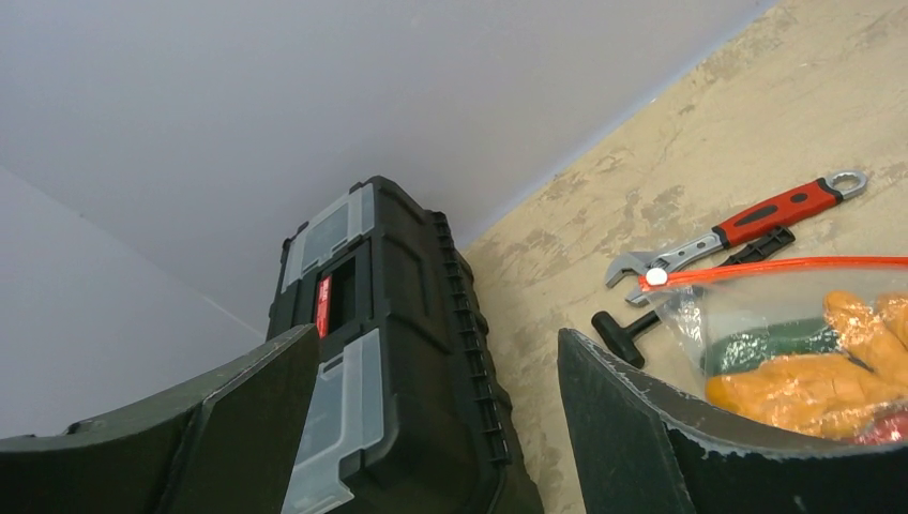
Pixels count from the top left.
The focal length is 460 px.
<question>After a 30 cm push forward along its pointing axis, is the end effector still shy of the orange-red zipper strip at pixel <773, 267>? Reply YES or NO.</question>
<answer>NO</answer>
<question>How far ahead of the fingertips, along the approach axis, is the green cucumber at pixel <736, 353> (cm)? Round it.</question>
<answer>~7 cm</answer>
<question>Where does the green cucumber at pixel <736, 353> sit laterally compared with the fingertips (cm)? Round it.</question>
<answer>18 cm right</answer>
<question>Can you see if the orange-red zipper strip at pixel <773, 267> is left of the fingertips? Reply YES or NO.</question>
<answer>NO</answer>
